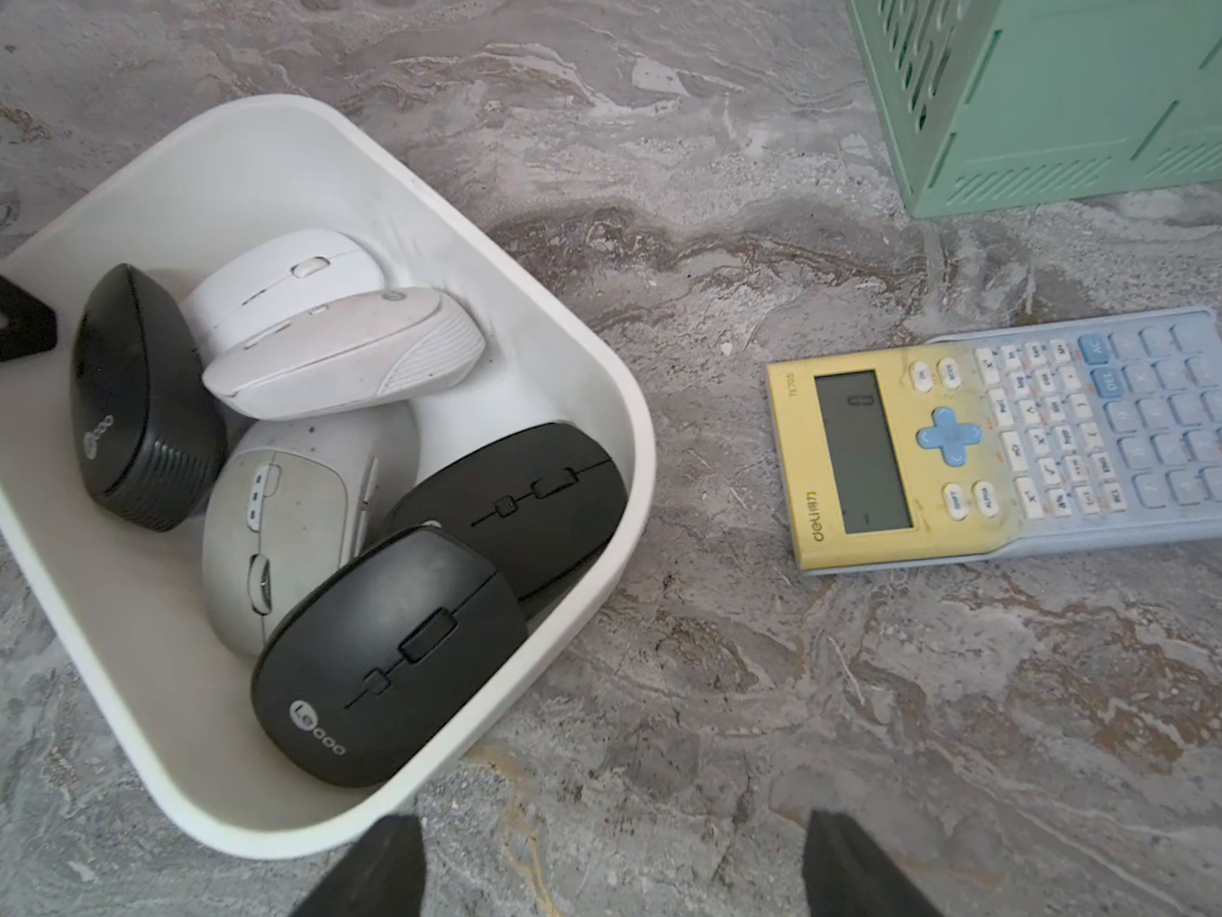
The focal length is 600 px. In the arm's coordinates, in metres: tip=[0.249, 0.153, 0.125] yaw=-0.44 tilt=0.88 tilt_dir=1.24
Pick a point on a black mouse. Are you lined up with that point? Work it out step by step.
Black mouse: pixel (379, 655)
Where the gripper would land, going straight down: (669, 813)
Gap right in the picture ~ -0.076 m
Gap up in the picture ~ 0.039 m
Picture right, in the arm's axes = (cos(yaw), sin(yaw)) = (cos(-0.44), sin(-0.44)) = (0.905, -0.426)
Picture up, in the arm's axes = (-sin(yaw), cos(yaw)) = (0.426, 0.905)
Move = gap right * picture right + gap up * picture up = -0.076 * (0.905, -0.426) + 0.039 * (0.426, 0.905) = (-0.052, 0.068) m
Target = tip + move = (0.249, 0.153) + (-0.052, 0.068) = (0.197, 0.221) m
Distance to move = sqrt((-0.052)**2 + 0.068**2) = 0.086 m
Lined up (within 0.02 m)? 0.086 >= 0.02, so no
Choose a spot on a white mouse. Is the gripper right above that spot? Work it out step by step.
White mouse: pixel (379, 347)
Where the gripper would land, going straight down: (669, 813)
Gap right in the picture ~ -0.097 m
Gap up in the picture ~ 0.143 m
Picture right, in the arm's axes = (cos(yaw), sin(yaw)) = (cos(-0.44), sin(-0.44)) = (0.905, -0.426)
Picture up, in the arm's axes = (-sin(yaw), cos(yaw)) = (0.426, 0.905)
Move = gap right * picture right + gap up * picture up = -0.097 * (0.905, -0.426) + 0.143 * (0.426, 0.905) = (-0.027, 0.171) m
Target = tip + move = (0.249, 0.153) + (-0.027, 0.171) = (0.222, 0.324) m
Distance to move = sqrt((-0.027)**2 + 0.171**2) = 0.173 m
Lined up (within 0.02 m)? 0.173 >= 0.02, so no
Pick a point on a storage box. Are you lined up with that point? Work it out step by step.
Storage box: pixel (266, 167)
Where the gripper would land, going straight down: (669, 813)
Gap right in the picture ~ -0.153 m
Gap up in the picture ~ 0.222 m
Picture right, in the arm's axes = (cos(yaw), sin(yaw)) = (cos(-0.44), sin(-0.44)) = (0.905, -0.426)
Picture up, in the arm's axes = (-sin(yaw), cos(yaw)) = (0.426, 0.905)
Move = gap right * picture right + gap up * picture up = -0.153 * (0.905, -0.426) + 0.222 * (0.426, 0.905) = (-0.044, 0.266) m
Target = tip + move = (0.249, 0.153) + (-0.044, 0.266) = (0.205, 0.419) m
Distance to move = sqrt((-0.044)**2 + 0.266**2) = 0.270 m
Lined up (within 0.02 m)? 0.270 >= 0.02, so no
